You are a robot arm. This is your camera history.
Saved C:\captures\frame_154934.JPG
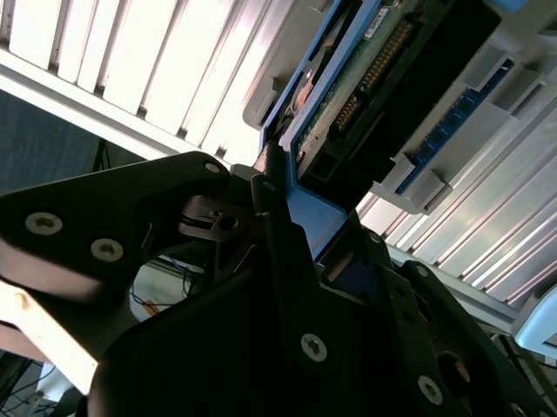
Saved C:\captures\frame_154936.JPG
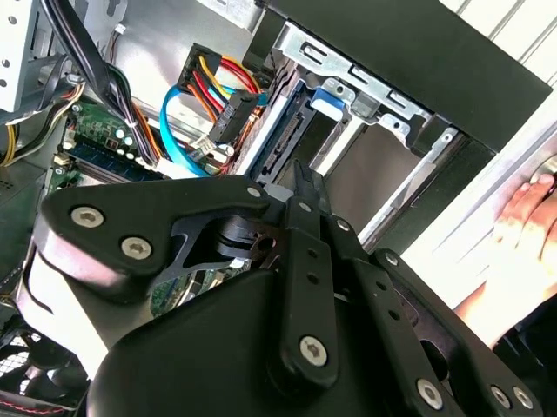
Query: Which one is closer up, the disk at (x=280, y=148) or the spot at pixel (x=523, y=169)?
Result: disk at (x=280, y=148)
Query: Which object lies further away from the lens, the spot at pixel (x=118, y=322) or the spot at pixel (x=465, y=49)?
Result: spot at pixel (x=465, y=49)
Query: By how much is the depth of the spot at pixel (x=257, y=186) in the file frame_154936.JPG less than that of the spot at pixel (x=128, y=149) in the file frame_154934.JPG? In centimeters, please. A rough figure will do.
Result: 21
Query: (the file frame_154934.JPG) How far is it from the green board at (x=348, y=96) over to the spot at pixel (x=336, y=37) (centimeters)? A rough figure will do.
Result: 9
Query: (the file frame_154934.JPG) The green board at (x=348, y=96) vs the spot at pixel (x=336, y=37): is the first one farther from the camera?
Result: no
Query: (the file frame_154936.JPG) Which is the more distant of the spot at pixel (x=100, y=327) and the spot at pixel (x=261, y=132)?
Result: spot at pixel (x=261, y=132)
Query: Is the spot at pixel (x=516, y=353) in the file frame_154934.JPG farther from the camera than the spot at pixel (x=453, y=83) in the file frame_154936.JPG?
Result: yes
